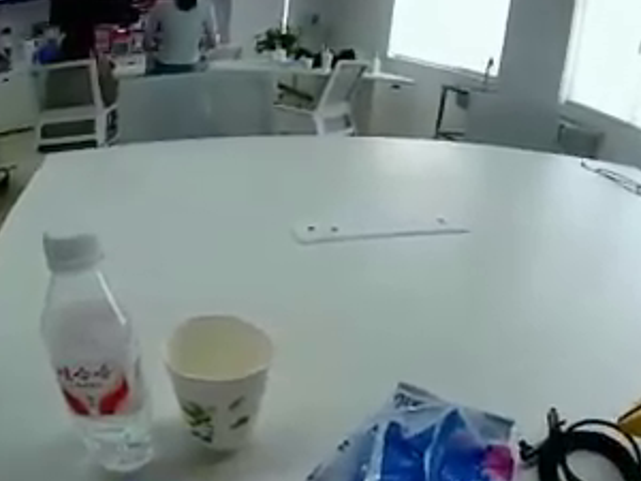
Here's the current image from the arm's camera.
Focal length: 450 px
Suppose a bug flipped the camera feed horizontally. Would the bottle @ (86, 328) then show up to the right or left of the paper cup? right
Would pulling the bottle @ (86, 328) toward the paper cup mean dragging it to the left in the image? no
